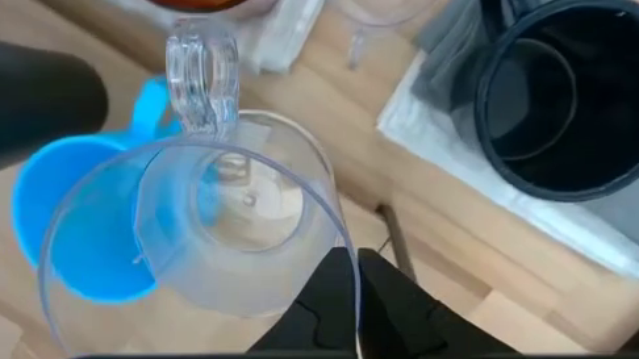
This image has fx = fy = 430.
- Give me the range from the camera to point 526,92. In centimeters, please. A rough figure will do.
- 29 centimeters
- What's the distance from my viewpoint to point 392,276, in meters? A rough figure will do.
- 0.09 meters
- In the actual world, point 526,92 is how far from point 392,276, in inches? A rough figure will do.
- 10 inches
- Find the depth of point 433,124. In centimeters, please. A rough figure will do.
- 30 centimeters
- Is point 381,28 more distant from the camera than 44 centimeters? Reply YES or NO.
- NO
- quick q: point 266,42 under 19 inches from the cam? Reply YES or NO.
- YES
